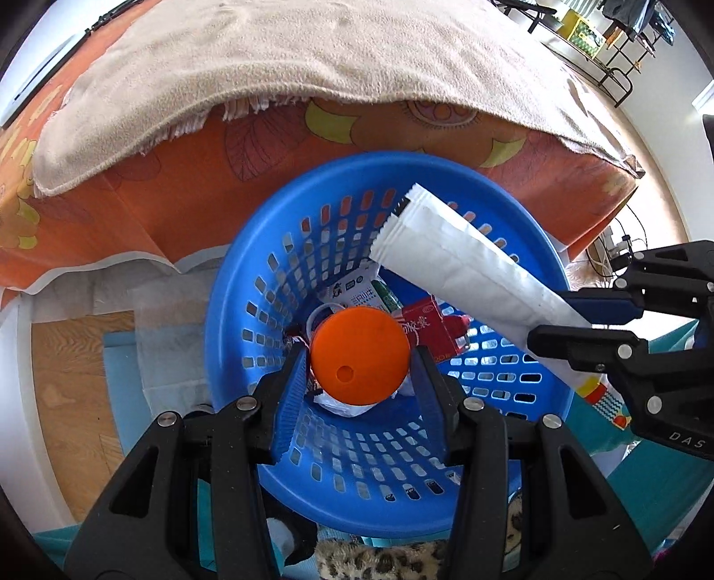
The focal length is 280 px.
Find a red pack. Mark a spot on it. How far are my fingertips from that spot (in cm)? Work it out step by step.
Where the fingertips would meet: at (357, 353), depth: about 13.1 cm
Red pack: at (430, 325), depth: about 26.4 cm
Ahead = object depth - fingertip depth = 26.4 - 13.1 = 13.3 cm
Right of the fingertips: about 7.2 cm
Down from the fingertips: about 0.8 cm
Distance = sqrt(ahead^2 + right^2 + down^2) = sqrt(13.3^2 + 7.2^2 + 0.8^2) = 15.1 cm
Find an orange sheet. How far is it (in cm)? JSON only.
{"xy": [178, 178], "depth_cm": 14.3}
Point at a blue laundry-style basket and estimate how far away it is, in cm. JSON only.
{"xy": [482, 188], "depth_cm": 17.6}
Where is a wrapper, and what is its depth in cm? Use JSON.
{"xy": [464, 272], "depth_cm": 10.3}
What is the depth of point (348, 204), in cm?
19.5
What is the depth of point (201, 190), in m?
0.162
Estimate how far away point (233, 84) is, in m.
0.097
